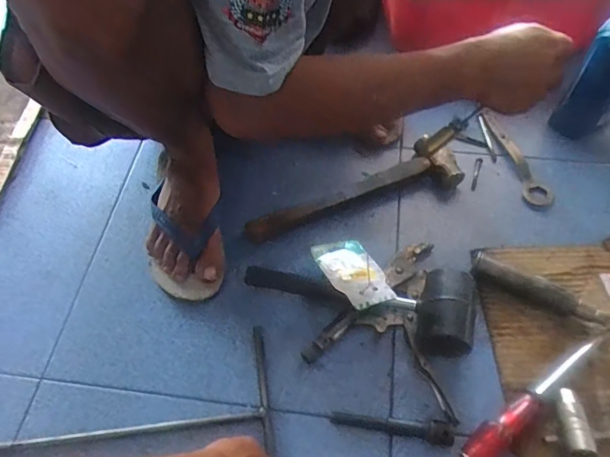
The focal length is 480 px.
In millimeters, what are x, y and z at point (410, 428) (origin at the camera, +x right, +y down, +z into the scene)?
(110, 209, 496)

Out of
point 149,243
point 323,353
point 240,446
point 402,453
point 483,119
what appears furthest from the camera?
point 483,119

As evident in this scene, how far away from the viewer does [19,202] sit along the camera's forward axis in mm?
688

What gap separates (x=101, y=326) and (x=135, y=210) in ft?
0.552

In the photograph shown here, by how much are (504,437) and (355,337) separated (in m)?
0.182

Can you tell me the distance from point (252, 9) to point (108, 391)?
442mm

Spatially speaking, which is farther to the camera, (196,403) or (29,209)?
(29,209)

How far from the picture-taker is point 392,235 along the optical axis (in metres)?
0.643

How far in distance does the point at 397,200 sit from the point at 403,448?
320mm

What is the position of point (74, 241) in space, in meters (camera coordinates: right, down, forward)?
(-0.317, 0.018, 0.654)

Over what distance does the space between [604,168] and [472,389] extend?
40.0 centimetres

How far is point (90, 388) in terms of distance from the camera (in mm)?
550

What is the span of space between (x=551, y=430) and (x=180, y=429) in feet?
1.279

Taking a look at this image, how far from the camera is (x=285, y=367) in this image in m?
0.545

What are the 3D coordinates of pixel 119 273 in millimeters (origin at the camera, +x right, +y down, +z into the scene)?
(-243, 60, 625)

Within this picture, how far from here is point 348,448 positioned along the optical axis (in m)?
0.501

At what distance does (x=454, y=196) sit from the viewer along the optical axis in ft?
2.203

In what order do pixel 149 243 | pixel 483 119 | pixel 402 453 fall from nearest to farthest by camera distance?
pixel 402 453, pixel 149 243, pixel 483 119

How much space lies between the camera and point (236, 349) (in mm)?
564

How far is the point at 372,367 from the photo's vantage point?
21.37 inches

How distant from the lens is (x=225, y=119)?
539 mm

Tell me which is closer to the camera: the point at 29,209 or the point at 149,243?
the point at 149,243

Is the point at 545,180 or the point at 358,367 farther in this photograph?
the point at 545,180
